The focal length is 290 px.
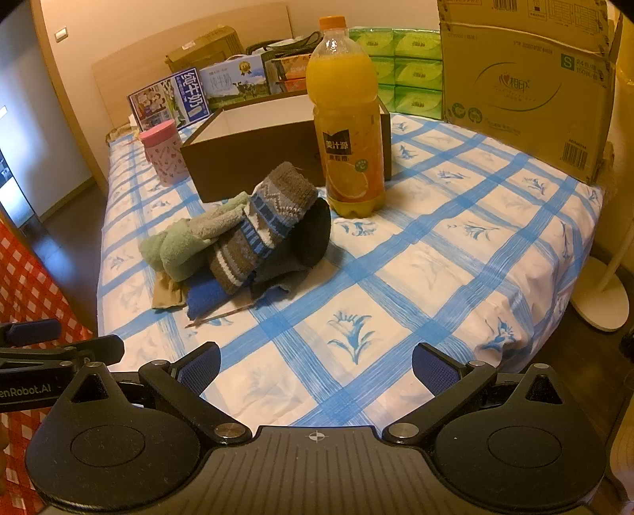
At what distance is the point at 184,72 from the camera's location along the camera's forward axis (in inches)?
32.70

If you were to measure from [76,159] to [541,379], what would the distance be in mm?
3225

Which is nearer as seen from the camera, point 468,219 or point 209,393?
point 209,393

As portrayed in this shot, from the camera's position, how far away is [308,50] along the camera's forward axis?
4.233ft

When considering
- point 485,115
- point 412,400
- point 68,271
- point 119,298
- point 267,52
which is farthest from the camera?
point 68,271

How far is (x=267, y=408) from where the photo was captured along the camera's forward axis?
0.242 m

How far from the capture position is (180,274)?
0.324 meters

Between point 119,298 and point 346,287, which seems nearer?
point 346,287

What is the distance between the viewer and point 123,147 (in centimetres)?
99.7

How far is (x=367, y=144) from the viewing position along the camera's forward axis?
13.26 inches

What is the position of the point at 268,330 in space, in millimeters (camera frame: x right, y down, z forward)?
(-50, 58, 302)

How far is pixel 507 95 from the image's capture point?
0.439 m

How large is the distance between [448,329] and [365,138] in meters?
0.238

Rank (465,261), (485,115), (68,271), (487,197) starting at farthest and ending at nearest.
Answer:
1. (68,271)
2. (485,115)
3. (487,197)
4. (465,261)

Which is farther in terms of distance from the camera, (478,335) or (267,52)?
(267,52)

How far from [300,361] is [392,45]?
761mm

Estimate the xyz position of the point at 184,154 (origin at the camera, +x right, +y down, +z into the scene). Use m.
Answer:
(-0.219, -0.199, 0.429)

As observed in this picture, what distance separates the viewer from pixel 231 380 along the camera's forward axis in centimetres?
26.7

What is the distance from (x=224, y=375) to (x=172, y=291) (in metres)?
0.136

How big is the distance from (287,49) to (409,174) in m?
1.430

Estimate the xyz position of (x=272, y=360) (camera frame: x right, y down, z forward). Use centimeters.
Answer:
(-4.3, 8.3, 27.7)

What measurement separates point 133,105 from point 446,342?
1.151m

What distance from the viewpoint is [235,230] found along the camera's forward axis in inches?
12.68
